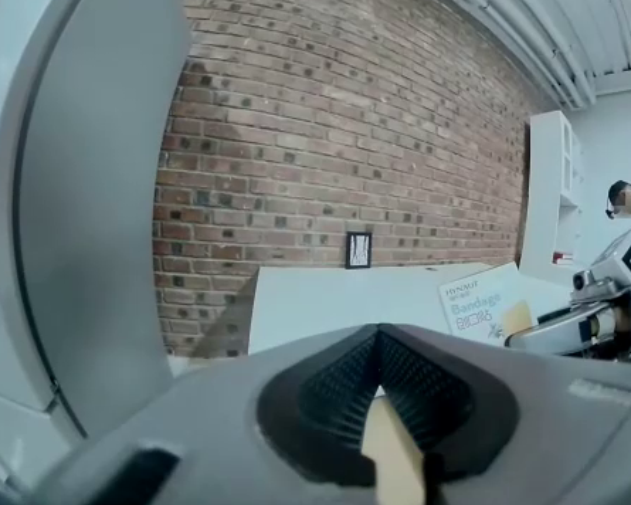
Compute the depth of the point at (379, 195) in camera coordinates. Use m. 0.854
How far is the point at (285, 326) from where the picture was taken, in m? 0.445
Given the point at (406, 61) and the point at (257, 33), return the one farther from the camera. point at (406, 61)
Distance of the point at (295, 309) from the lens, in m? 0.520
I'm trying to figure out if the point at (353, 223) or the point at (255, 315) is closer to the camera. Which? point at (255, 315)
